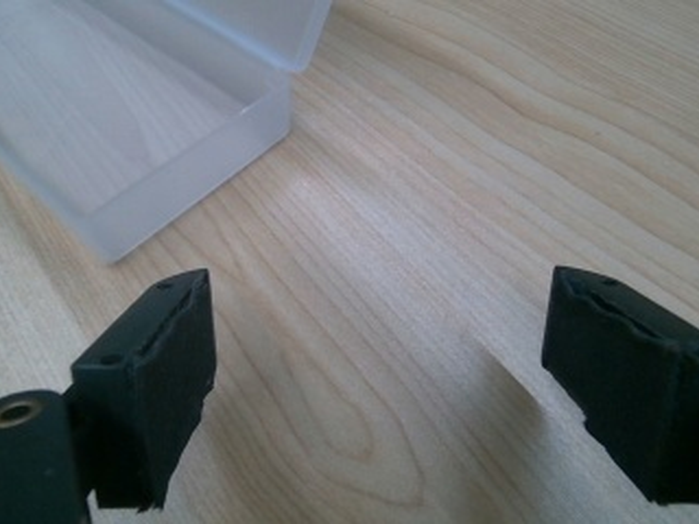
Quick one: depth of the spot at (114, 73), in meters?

0.165m

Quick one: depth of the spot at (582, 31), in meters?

0.185m

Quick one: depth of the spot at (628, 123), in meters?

0.158m

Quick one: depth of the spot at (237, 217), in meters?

0.133m

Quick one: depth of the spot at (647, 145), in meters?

0.153m

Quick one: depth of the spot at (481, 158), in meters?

0.148m

